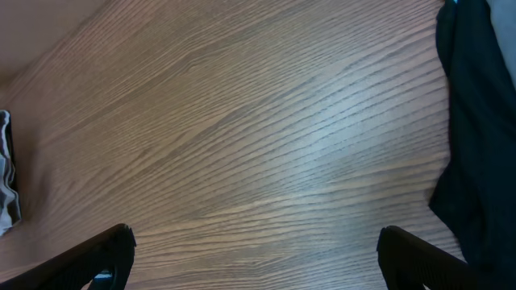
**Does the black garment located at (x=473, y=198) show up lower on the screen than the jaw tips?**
No.

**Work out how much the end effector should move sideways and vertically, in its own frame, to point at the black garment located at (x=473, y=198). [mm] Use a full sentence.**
Aligning the claw with the black garment located at (x=473, y=198) in the end effector's frame takes 195mm to the right and 70mm down.

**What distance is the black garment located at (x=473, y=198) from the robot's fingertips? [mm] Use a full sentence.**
Measured from the fingertips, the black garment located at (x=473, y=198) is 239mm away.

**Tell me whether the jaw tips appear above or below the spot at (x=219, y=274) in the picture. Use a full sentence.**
The jaw tips appear above the spot at (x=219, y=274) in the picture.

